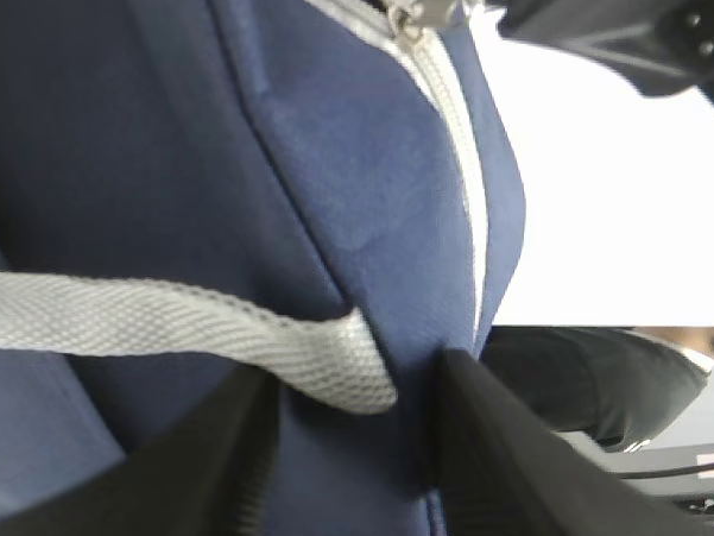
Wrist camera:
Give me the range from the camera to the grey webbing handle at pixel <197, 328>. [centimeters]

10.4 cm, roughly.

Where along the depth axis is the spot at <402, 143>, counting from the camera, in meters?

It's roughly 0.115 m from the lens.

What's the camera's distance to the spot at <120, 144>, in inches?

4.5 in or so.

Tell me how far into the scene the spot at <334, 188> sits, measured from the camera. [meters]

0.102 m or so.

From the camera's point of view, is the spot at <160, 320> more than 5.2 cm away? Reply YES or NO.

YES

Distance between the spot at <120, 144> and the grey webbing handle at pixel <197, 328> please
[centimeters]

Roughly 4.1 cm.

